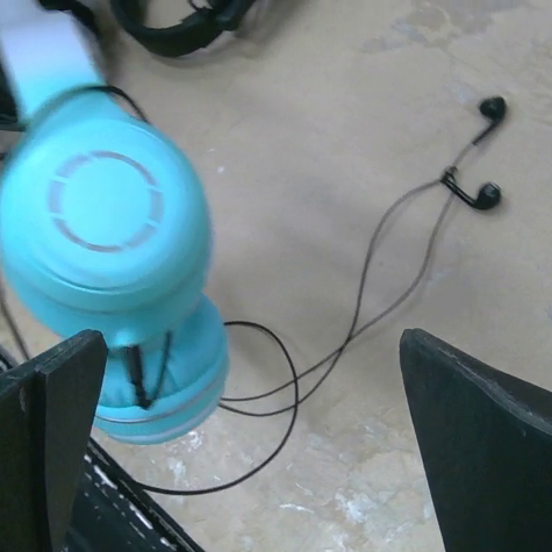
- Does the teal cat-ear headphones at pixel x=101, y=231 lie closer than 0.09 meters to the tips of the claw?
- Yes.
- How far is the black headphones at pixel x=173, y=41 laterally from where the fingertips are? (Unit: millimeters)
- Left 68 millimeters.
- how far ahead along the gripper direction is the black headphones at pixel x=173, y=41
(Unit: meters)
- 0.344 meters.
